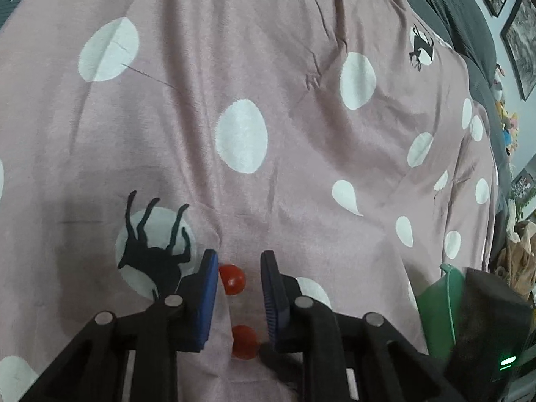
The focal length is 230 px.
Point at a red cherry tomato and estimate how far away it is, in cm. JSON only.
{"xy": [233, 277], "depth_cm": 18.9}
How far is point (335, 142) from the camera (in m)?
0.283
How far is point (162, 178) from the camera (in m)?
0.166
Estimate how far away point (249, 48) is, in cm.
19.6
